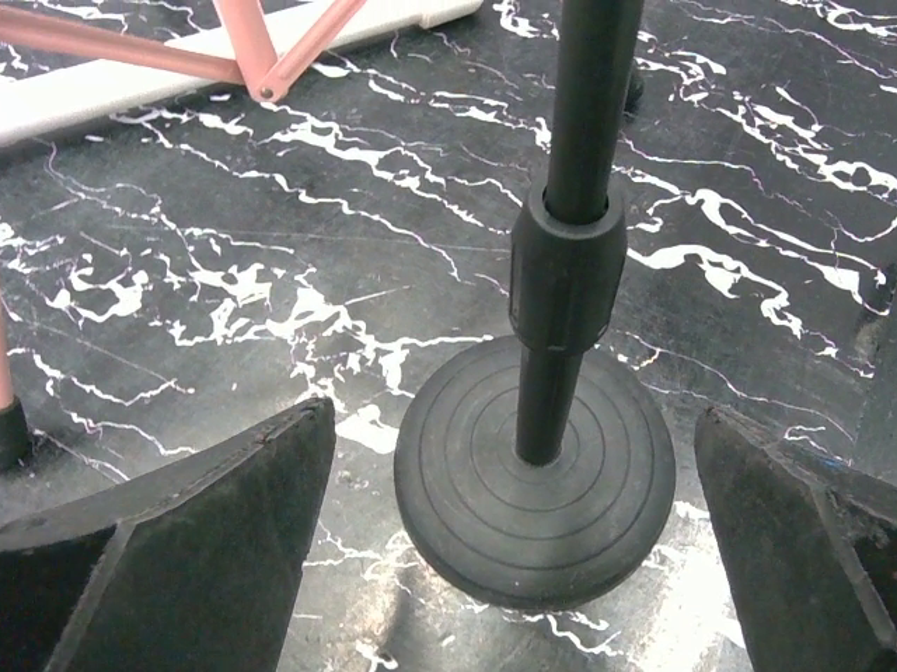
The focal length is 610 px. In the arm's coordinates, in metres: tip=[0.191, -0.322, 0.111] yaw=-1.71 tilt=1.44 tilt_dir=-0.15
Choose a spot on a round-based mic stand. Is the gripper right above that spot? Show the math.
Round-based mic stand: at (536, 451)
Going straight down, the gripper lands at: (506, 515)
Error right in the image ≈ 0.009 m
Error up in the image ≈ 0.015 m
Image right, in the arm's axes = (cos(yaw), sin(yaw)) = (cos(-1.71), sin(-1.71)) = (-0.139, -0.990)
Image up, in the arm's axes = (-sin(yaw), cos(yaw)) = (0.990, -0.139)
Move = error right × image right + error up × image up = 0.009 × (-0.139, -0.990) + 0.015 × (0.990, -0.139) = (0.014, -0.011) m
Target = tip + move = (0.191, -0.322) + (0.014, -0.011) = (0.205, -0.333) m
Length of the move = √(0.014² + (-0.011)²) = 0.018 m
Lined up (within 0.02 m)? 0.018 < 0.02, so yes
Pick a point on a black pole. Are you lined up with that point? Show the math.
Black pole: at (569, 231)
Going straight down, the gripper lands at: (506, 515)
Error right in the image ≈ 0.009 m
Error up in the image ≈ 0.011 m
Image right, in the arm's axes = (cos(yaw), sin(yaw)) = (cos(-1.71), sin(-1.71)) = (-0.139, -0.990)
Image up, in the arm's axes = (-sin(yaw), cos(yaw)) = (0.990, -0.139)
Move = error right × image right + error up × image up = 0.009 × (-0.139, -0.990) + 0.011 × (0.990, -0.139) = (0.010, -0.010) m
Target = tip + move = (0.191, -0.322) + (0.010, -0.010) = (0.201, -0.332) m
Length of the move = √(0.010² + (-0.010)²) = 0.014 m
Lined up (within 0.02 m)? 0.014 < 0.02, so yes
